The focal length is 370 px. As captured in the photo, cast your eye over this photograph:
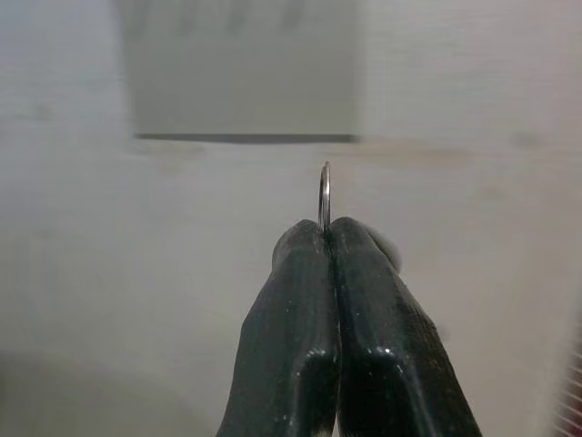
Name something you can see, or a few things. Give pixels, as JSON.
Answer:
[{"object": "key ring", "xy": [326, 192]}]

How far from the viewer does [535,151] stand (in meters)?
0.36

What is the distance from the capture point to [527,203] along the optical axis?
1.261 ft

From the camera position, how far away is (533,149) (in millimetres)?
364

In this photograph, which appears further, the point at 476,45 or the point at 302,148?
the point at 302,148

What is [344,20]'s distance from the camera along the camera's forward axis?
1.162 ft

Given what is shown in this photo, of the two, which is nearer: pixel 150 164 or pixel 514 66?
pixel 514 66

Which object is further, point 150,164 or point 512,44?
point 150,164

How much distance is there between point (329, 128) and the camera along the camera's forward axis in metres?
0.40

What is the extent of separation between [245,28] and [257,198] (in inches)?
7.26

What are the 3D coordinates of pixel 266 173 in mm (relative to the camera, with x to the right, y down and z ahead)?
(-28, -48, 433)

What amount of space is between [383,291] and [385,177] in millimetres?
354

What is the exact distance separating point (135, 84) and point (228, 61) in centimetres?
12.2

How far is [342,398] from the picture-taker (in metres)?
0.06

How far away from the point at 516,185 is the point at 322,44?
245 mm

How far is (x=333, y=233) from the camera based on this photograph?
88 millimetres

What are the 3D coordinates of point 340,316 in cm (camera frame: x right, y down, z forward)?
(0.9, 1.8, 6.4)

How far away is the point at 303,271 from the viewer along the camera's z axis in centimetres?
6.9
